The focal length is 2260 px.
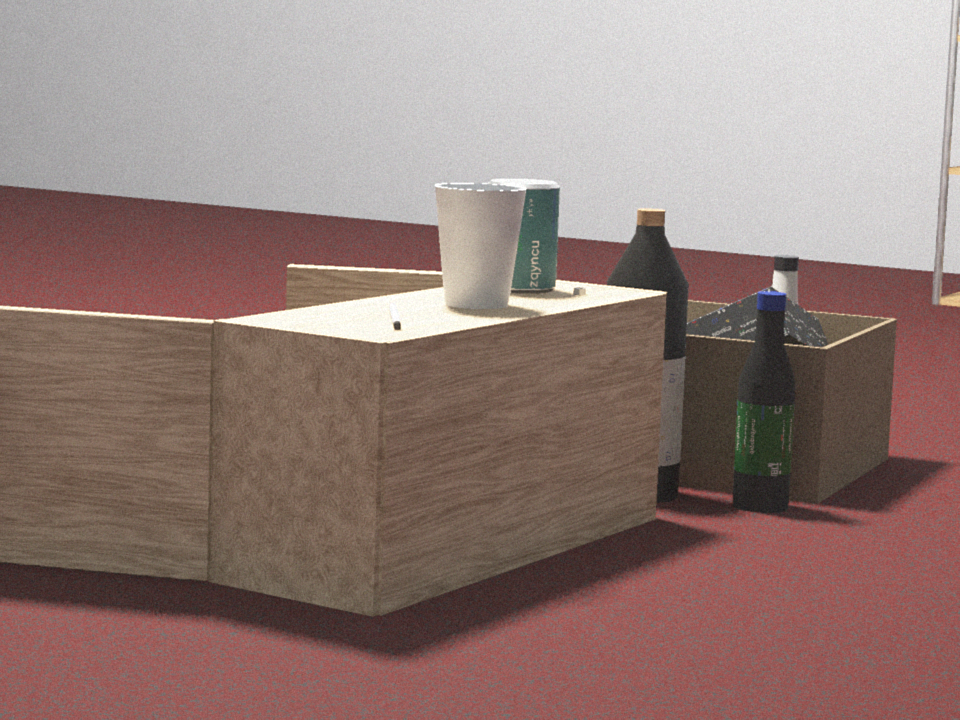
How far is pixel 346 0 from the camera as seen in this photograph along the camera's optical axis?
5.540 m

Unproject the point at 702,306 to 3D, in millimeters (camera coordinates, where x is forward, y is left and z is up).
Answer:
(2784, -275, 66)

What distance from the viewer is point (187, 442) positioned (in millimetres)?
2001

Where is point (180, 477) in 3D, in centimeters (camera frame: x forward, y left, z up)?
(200.8, 26.6, -10.5)

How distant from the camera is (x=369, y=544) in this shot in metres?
1.921

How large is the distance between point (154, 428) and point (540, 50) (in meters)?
3.391

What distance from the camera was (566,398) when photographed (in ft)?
7.081

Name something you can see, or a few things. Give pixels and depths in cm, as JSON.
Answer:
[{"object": "cup", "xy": [478, 242], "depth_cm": 211.6}]

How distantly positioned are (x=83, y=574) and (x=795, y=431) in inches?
32.29

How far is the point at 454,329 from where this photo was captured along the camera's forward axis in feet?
6.529

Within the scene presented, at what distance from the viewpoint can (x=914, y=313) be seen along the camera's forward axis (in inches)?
161.92

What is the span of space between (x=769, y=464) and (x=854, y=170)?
2.629 m

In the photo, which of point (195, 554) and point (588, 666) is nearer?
point (588, 666)

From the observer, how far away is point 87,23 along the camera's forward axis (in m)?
5.971

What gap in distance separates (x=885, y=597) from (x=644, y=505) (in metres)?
0.338

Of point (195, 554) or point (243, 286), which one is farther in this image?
point (243, 286)

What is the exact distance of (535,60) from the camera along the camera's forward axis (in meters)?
5.287

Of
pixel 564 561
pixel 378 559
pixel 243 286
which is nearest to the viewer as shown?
pixel 378 559
